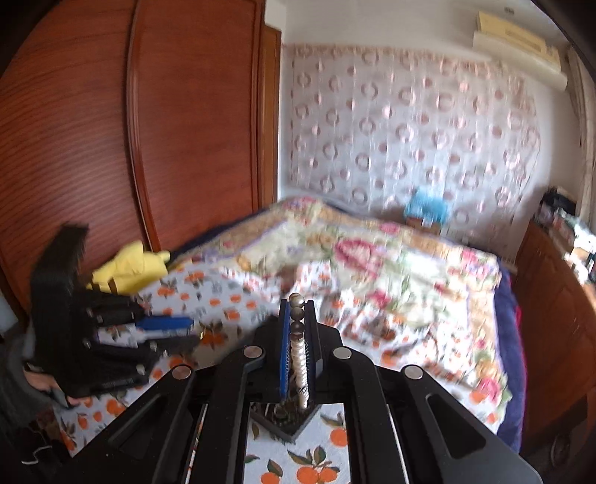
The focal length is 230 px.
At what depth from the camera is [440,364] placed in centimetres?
52.5

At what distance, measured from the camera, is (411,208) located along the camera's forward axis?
172.1 centimetres

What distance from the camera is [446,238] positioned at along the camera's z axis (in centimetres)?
166.5

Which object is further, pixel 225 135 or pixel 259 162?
pixel 259 162

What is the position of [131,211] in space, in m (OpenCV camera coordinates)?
(-0.682, -0.165, 0.761)

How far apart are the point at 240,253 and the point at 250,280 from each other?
145 millimetres

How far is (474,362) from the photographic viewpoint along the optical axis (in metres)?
0.517

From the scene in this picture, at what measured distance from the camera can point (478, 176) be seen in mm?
1324

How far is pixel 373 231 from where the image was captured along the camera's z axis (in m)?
1.246

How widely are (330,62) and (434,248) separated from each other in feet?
5.798

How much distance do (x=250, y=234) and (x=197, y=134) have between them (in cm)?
54.7

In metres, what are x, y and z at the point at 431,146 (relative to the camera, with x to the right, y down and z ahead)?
(1.079, -0.836, 1.464)

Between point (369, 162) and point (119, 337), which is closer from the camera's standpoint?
point (119, 337)

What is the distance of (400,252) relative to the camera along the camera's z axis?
3.528ft

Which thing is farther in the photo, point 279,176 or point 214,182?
point 279,176

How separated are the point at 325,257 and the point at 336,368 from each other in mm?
961

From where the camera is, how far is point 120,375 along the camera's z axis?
0.114 metres
